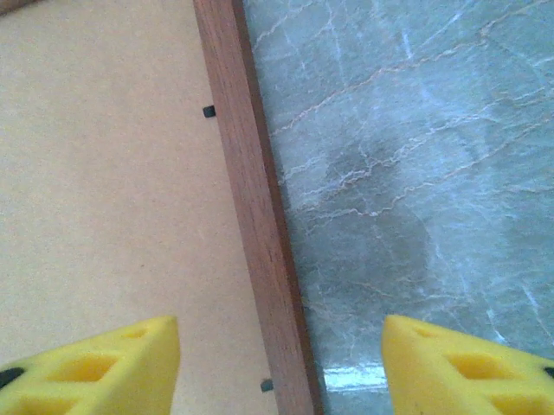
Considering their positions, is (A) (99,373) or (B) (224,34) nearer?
(A) (99,373)

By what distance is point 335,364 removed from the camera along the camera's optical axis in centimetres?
14.5

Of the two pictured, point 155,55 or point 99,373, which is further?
point 155,55

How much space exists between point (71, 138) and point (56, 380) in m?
0.131

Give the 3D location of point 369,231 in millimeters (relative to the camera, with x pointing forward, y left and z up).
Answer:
(135, -35, -11)

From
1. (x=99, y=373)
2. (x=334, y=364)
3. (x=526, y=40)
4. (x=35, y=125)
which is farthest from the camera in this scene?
(x=35, y=125)

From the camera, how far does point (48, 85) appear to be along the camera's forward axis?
0.161m

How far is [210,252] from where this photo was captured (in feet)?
0.493

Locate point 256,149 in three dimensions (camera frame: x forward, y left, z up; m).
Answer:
(0.130, 0.009, 0.021)

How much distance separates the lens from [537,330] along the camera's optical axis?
0.125m

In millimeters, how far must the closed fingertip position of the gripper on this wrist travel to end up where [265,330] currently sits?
46

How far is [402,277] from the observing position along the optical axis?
5.29 inches

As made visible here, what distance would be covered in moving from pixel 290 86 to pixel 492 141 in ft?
0.257

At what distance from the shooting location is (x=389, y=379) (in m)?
0.088

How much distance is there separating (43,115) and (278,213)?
12.7cm

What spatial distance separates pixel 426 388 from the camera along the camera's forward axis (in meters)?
0.068

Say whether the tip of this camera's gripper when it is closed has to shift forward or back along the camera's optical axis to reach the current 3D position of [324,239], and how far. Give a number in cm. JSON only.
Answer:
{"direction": "forward", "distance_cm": 4.6}

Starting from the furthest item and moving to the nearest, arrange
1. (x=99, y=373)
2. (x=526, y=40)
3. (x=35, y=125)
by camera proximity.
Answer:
(x=35, y=125)
(x=526, y=40)
(x=99, y=373)

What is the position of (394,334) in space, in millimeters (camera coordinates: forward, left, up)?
(84, -28, -32)

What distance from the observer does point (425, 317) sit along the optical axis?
13.4cm

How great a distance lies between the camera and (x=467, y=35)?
120mm

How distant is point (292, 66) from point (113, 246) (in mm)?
117

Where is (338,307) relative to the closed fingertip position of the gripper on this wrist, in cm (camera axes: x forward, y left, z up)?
(4.8, -2.4, -0.8)

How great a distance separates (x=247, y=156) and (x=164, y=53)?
0.062m

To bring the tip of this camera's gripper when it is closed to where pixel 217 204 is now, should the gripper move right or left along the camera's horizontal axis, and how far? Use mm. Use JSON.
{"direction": "left", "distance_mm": 28}

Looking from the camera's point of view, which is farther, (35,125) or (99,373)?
(35,125)

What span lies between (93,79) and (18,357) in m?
0.157
